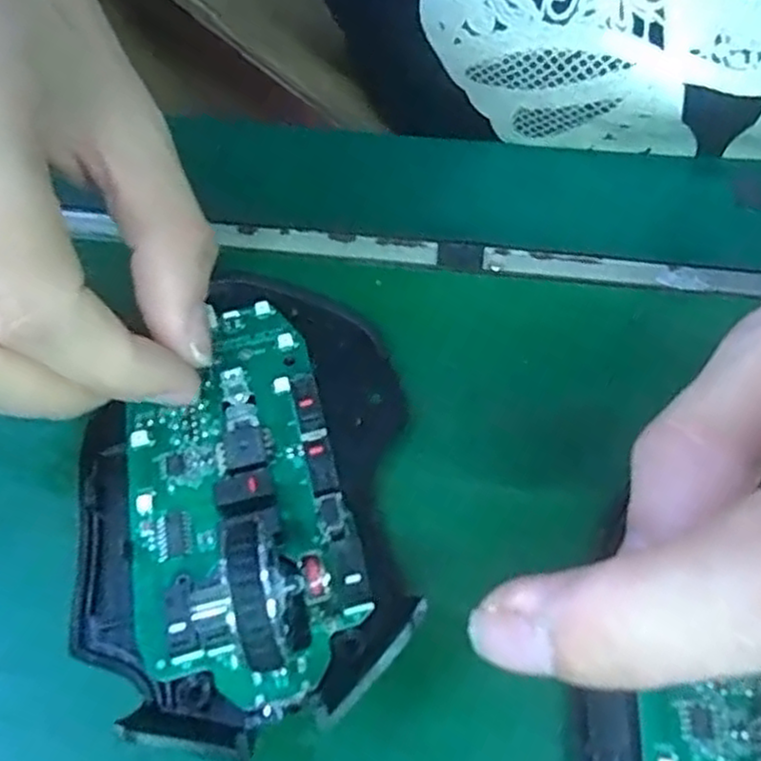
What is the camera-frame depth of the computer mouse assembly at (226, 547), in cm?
15.6
